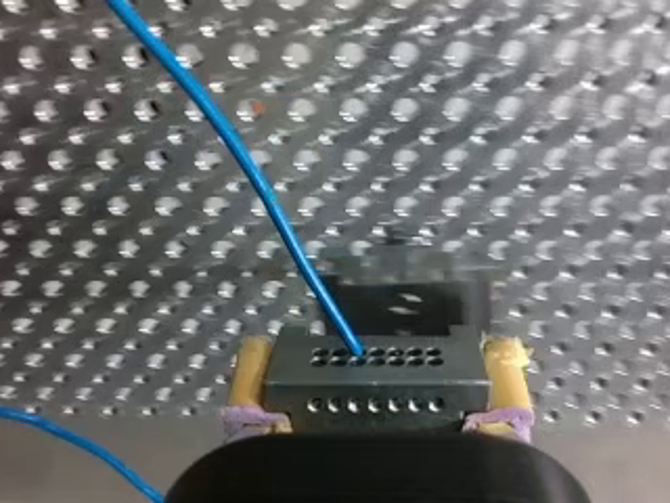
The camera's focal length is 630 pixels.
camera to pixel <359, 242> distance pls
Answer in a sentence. It's about 26.8 centimeters away.
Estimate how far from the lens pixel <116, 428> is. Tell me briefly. Looks like 32.8 centimeters.
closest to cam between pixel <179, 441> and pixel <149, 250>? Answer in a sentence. That would be pixel <149, 250>.
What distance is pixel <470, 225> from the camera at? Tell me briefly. Approximately 26.1 centimeters.
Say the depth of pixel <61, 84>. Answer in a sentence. It's 25.2 centimeters away.
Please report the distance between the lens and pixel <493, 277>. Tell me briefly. About 27.0 centimeters.
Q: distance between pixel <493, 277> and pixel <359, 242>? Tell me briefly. Approximately 6.0 centimeters.
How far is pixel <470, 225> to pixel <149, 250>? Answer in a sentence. It comes to 13.8 centimeters.
